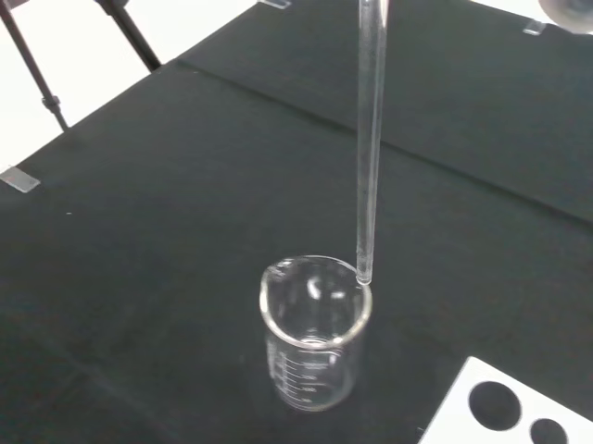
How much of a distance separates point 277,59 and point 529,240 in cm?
37.7

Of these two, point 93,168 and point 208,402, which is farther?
point 93,168

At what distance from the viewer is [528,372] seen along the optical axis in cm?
42.8

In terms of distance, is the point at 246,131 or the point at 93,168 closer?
the point at 93,168

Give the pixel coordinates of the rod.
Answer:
(370, 139)

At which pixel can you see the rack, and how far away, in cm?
[506,407], 32.1 cm

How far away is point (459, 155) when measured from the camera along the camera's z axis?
0.589 m

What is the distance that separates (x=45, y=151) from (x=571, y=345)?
525mm

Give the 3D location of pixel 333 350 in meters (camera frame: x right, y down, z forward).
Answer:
(0.020, 0.076, 0.337)

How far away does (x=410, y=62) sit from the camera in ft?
2.312

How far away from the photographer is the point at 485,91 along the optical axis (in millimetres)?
665

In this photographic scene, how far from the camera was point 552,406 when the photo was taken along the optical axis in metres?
0.317

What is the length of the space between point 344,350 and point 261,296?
0.200 feet

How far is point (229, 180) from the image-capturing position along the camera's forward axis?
1.851ft

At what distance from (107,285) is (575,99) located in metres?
0.546

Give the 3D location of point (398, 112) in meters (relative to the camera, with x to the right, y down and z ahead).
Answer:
(0.112, -0.125, 0.638)

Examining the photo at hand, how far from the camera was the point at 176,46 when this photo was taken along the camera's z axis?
30.79 inches

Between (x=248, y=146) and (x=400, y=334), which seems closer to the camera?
(x=400, y=334)

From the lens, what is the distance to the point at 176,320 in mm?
457
